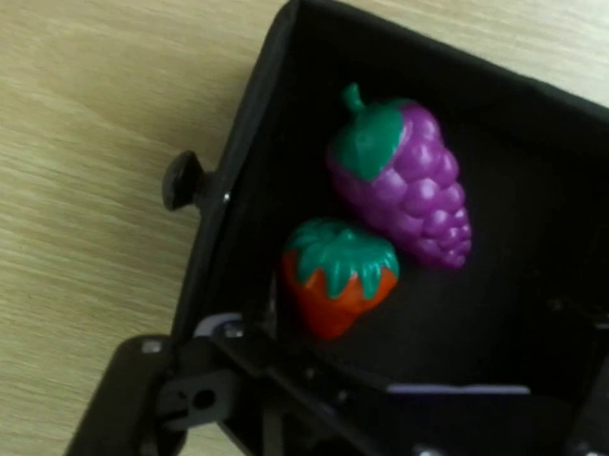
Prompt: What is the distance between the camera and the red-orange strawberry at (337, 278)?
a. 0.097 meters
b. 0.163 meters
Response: b.

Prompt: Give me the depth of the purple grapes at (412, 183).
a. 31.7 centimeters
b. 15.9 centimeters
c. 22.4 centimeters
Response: b.

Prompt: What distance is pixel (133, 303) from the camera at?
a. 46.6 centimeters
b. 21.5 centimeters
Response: b.

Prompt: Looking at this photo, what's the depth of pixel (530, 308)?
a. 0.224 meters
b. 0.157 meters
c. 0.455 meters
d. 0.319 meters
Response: b.

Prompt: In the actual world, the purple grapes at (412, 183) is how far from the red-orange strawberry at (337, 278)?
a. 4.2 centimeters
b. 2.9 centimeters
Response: a.

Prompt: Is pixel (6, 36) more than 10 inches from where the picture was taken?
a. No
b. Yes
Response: a.

